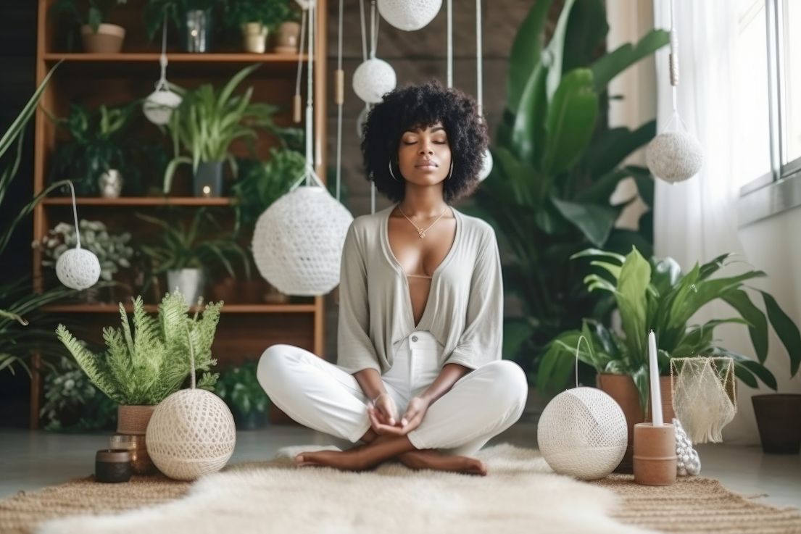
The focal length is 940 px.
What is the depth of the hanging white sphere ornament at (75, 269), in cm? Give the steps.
Edge pixels: (55, 269), (100, 269)
True size ≈ 15.8 cm
Apparent size = 100 − 55 = 45 px
Depth = focal length × true size ÷ apparent size = 940 × 15.8 ÷ 45 = 330.0 cm
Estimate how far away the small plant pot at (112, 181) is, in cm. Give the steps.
Edge pixels: (110, 168), (110, 198)
True size ≈ 12.9 cm
Apparent size = 198 − 168 = 30 px
Depth = focal length × true size ÷ apparent size = 940 × 12.9 ÷ 30 = 404.2 cm
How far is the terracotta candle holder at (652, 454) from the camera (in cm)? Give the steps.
Edge pixels: (652, 423), (652, 486)
True size ≈ 14.8 cm
Apparent size = 486 − 423 = 63 px
Depth = focal length × true size ÷ apparent size = 940 × 14.8 ÷ 63 = 220.8 cm
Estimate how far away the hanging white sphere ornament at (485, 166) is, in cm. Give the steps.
Edge pixels: (489, 149), (479, 182)
True size ≈ 11.7 cm
Apparent size = √((489 − 479)² + (182 − 149)²) = 34 px
Depth = focal length × true size ÷ apparent size = 940 × 11.7 ÷ 34 = 323.5 cm
